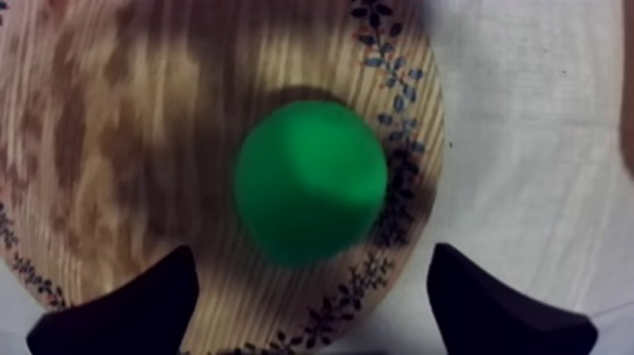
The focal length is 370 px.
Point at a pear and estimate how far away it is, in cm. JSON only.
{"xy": [309, 181], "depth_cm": 12.5}
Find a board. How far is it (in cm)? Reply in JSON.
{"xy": [113, 142], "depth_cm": 17.1}
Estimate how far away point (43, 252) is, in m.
0.18
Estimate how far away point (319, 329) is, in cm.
20.1
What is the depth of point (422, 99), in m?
0.17
